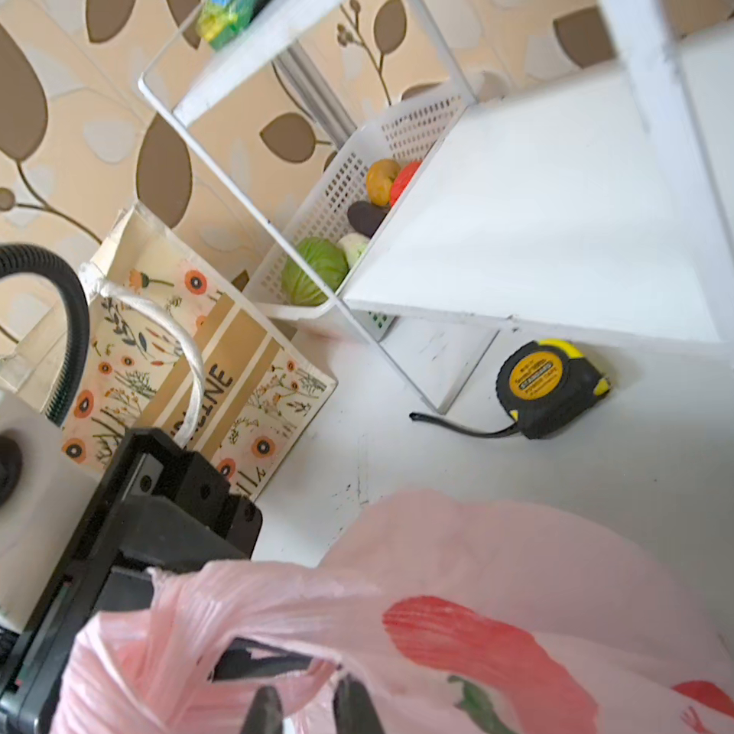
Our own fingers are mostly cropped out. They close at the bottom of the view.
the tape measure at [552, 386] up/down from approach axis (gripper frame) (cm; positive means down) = 6.9
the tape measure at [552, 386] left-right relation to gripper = right
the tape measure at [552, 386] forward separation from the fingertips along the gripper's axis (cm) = 30.1
